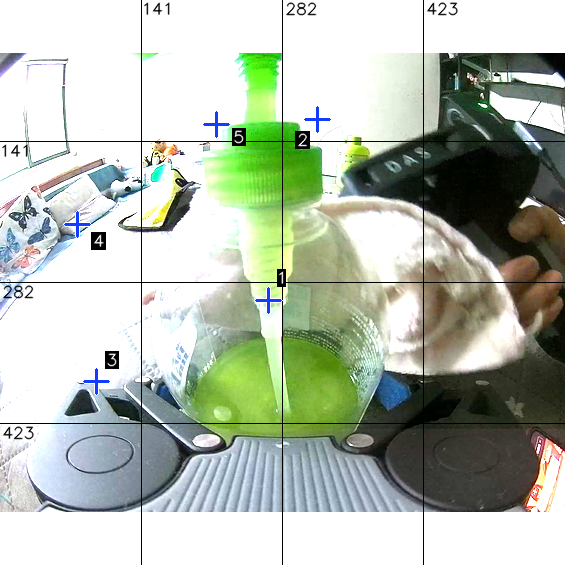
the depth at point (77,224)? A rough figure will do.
Estimated at 130 cm.

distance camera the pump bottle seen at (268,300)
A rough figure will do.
Approximately 8 cm.

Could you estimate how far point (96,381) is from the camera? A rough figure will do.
About 12 cm.

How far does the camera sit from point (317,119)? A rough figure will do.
It's 209 cm away.

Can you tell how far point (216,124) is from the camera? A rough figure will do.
About 206 cm from the camera.

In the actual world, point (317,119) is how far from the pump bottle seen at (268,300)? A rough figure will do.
268 cm or so.

